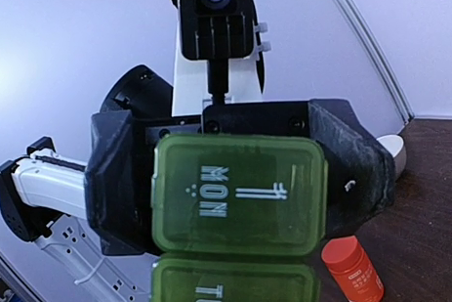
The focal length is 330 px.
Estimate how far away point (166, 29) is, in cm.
63.5
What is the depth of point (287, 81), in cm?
71.8
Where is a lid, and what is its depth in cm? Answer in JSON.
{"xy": [231, 194], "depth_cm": 7.3}
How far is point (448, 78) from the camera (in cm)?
59.2
